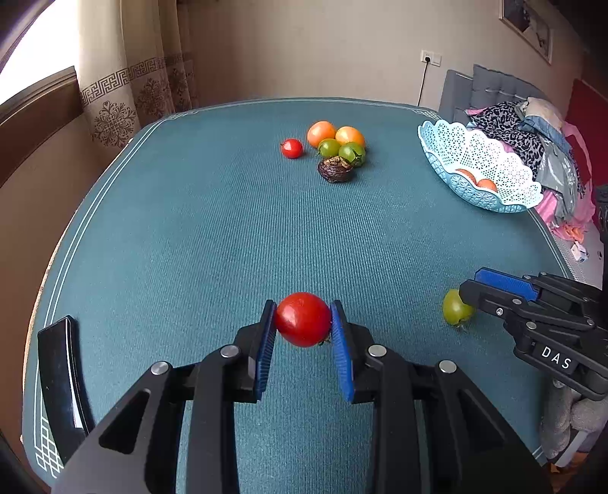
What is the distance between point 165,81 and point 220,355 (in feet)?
3.422

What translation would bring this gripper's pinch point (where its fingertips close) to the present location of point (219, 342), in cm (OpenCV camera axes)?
(-5.9, 3.2, 2.1)

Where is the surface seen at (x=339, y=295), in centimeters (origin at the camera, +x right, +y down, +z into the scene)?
(3.0, 3.6, 17.9)

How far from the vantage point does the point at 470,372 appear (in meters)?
0.134

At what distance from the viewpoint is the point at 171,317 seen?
159 millimetres

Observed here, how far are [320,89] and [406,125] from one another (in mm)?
1104

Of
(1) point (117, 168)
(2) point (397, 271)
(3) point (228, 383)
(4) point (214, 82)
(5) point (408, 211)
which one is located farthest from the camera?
(4) point (214, 82)

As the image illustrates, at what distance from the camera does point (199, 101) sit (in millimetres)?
1143

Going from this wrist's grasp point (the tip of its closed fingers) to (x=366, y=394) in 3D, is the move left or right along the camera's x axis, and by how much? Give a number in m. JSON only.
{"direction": "right", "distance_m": 0.021}

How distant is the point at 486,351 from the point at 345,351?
169 mm

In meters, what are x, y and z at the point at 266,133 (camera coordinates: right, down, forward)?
(-0.057, -0.189, 0.345)

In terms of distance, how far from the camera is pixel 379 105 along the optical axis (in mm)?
492

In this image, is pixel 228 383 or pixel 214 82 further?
pixel 214 82

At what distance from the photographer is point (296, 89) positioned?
120.1cm

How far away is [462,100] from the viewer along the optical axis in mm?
1128

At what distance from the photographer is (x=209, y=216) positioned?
8.90 inches

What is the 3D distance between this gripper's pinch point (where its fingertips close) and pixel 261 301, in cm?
5.3

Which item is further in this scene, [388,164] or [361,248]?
[388,164]

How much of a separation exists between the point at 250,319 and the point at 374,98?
1636 millimetres

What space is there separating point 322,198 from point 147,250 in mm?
190

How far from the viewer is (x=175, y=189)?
254 mm

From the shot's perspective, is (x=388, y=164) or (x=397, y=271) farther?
(x=388, y=164)

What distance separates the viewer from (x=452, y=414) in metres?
0.042

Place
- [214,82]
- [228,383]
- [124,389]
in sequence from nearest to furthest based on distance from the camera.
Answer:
[228,383]
[124,389]
[214,82]

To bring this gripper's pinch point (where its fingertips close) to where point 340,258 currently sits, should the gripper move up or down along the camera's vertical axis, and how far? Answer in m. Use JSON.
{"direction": "up", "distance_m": 0.027}

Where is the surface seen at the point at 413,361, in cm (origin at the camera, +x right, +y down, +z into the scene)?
(8.3, 8.3, 14.6)

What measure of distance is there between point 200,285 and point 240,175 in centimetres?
15.0
